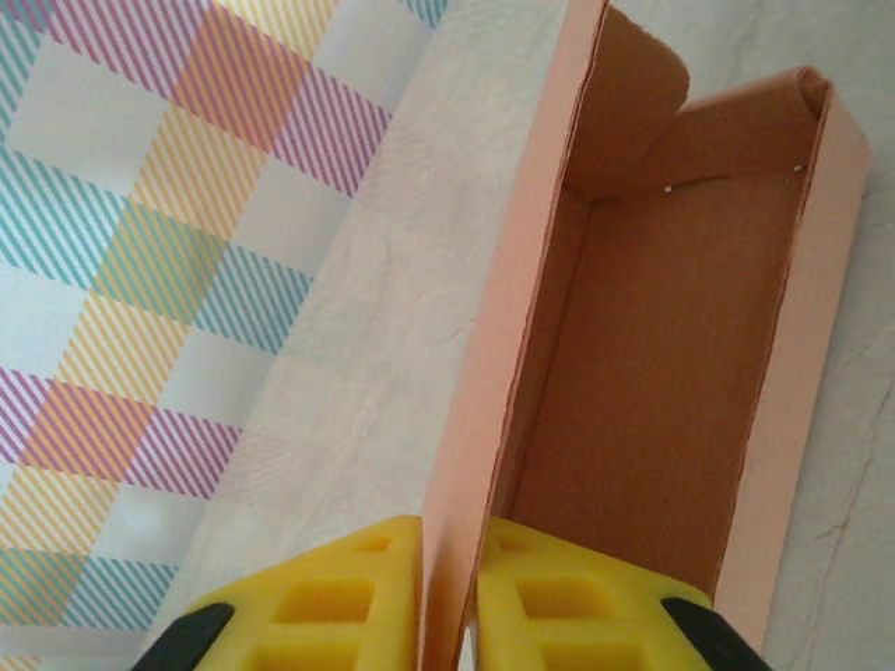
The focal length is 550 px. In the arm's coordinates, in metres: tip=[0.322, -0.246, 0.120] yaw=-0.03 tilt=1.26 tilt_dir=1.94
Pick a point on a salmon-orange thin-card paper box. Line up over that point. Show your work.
Salmon-orange thin-card paper box: at (629, 420)
Going straight down, the gripper lands at: (740, 607)
Offset right in the picture ~ -0.012 m
Offset up in the picture ~ 0.057 m
Picture right, in the arm's axes = (cos(yaw), sin(yaw)) = (cos(-0.03), sin(-0.03)) = (1.000, -0.030)
Picture up, in the arm's axes = (-sin(yaw), cos(yaw)) = (0.030, 1.000)
Move = offset right * picture right + offset up * picture up = -0.012 * (1.000, -0.030) + 0.057 * (0.030, 1.000) = (-0.010, 0.057) m
Goal = tip + move = (0.322, -0.246) + (-0.010, 0.057) = (0.312, -0.189) m
Distance to move = sqrt((-0.010)**2 + 0.057**2) = 0.058 m
Lined up to begin with (within 0.02 m)? 0.058 >= 0.02, so no
